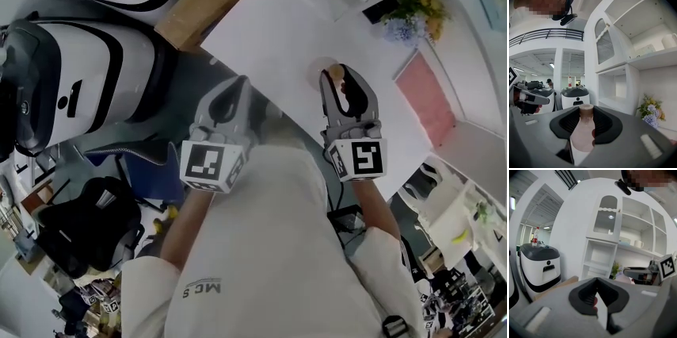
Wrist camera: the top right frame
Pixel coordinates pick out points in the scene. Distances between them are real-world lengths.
Prompt: Estimate the distance that separates the point at (549, 62) and the point at (557, 65). Tell me briefly.
Response: Approximately 1782mm.

Prompt: Which is the closer of the two, the point at (619, 46) or the point at (549, 62)? Tell me briefly.
Response: The point at (619, 46) is closest.

Prompt: How far back from the lens is the point at (557, 65)? Tell me briefly.
Response: Roughly 1148mm.

Prompt: Distance of the point at (619, 81) from the lens? Tell me briefly.
Response: That's 506mm.

Prompt: What's nearer the camera in this picture, the point at (613, 104) or the point at (587, 45)? Tell me briefly.
Response: The point at (613, 104) is in front.

Prompt: Estimate depth: the point at (559, 84). Tell me briefly.
Response: Around 1183mm.

